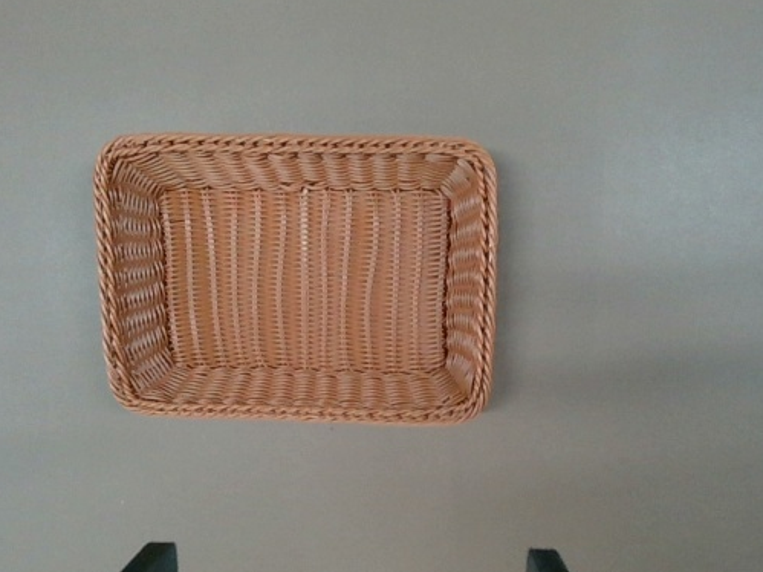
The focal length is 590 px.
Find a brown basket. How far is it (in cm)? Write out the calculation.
Pixel: (291, 277)
Edges: (99, 274), (494, 282)
Span in pixels = √((494 - 99)² + (282 - 274)²) = 395 px
Real span ≈ 34.5 cm
Depth = focal length · real span / span in pixels = 590 · 34.5 / 395 = 51.5 cm
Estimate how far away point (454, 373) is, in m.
0.560
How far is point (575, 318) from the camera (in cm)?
56.6
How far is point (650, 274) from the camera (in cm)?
55.8
